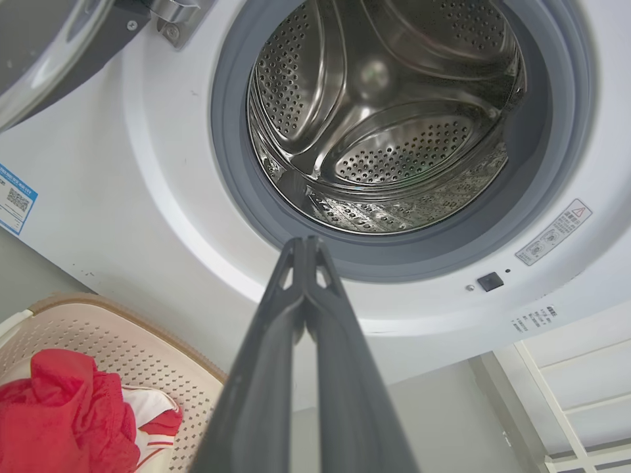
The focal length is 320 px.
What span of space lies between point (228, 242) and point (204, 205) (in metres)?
0.058

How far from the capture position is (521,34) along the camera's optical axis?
0.830 ft

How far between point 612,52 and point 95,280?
0.642 metres

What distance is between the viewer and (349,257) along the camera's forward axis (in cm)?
42.1

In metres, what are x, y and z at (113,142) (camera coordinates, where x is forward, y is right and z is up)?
(0.332, -0.212, 0.098)

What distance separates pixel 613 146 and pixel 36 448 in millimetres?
596

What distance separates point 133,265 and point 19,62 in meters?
0.361

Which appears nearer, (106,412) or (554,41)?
(554,41)

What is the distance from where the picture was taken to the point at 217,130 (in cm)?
33.0

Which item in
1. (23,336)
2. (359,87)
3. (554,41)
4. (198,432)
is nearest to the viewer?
(554,41)

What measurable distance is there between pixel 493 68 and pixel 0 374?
869 millimetres

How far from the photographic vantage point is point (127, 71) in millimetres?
294

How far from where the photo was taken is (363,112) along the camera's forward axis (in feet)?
2.227

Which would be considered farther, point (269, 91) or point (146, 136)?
point (269, 91)

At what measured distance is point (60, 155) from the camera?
353mm

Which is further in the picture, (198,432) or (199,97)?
(198,432)

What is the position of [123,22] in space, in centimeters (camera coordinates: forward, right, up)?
(21.9, -13.6, 15.2)

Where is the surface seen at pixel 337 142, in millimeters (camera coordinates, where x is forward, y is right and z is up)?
(726, 48, 211)

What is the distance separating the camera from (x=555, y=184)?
0.310m

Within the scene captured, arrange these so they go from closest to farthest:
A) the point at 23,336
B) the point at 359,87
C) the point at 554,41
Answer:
the point at 554,41
the point at 23,336
the point at 359,87

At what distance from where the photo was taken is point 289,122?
714 millimetres

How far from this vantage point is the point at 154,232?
399mm

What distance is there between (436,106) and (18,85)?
0.679 meters
